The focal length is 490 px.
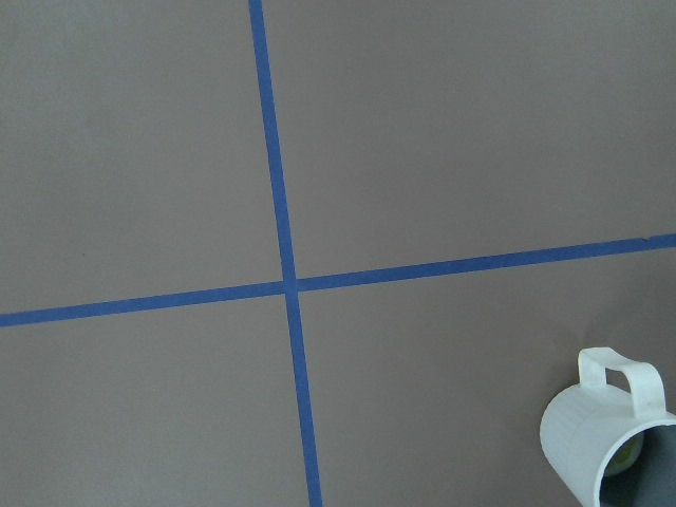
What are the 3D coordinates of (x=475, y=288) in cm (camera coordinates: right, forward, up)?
(10.3, 37.0, -2.4)

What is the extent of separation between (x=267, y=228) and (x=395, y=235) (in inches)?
3.84

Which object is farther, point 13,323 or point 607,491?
point 13,323

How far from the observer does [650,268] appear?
14.31 inches

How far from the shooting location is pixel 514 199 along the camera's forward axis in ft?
1.206

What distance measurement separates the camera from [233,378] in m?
0.378

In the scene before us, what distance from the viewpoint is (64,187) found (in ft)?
1.253

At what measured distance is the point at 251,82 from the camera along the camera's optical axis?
1.229 ft

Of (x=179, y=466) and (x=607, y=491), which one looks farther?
(x=179, y=466)

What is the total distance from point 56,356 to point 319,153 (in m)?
0.259

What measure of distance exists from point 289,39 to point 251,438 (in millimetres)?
306

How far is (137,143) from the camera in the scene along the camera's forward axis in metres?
0.379

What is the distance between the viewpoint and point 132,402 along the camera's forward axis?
38.2 cm

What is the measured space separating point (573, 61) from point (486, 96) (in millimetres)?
69

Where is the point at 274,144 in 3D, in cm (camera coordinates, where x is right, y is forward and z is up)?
(-4.9, 37.4, 8.6)

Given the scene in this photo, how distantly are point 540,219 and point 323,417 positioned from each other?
22.2 cm

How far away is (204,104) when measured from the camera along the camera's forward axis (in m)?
0.376

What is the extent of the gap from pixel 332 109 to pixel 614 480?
339mm

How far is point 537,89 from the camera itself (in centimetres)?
36.6

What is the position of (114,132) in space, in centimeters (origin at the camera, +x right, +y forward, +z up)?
(-17.3, 38.0, 9.6)
